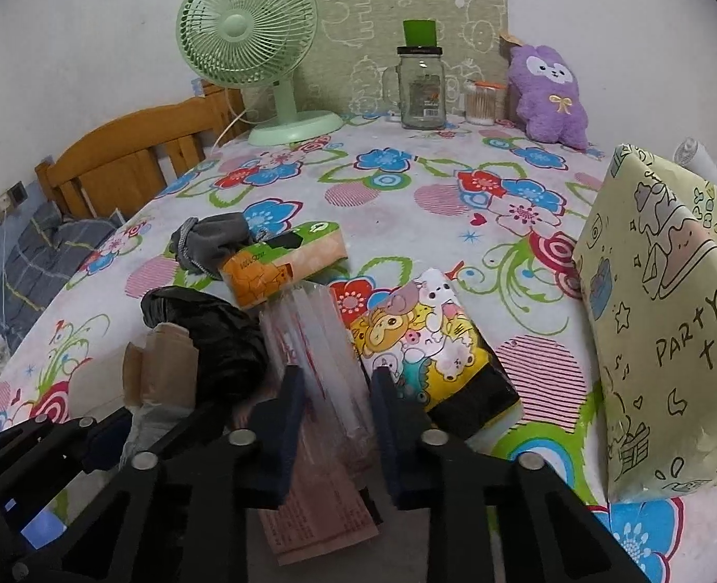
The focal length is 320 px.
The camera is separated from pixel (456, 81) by 0.506 m.
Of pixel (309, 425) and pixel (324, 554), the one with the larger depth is pixel (309, 425).
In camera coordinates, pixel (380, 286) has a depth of 0.199 m.
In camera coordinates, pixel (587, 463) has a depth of 0.102 m.
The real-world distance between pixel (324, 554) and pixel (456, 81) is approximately 0.686 m.
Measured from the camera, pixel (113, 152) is 0.647 m away.
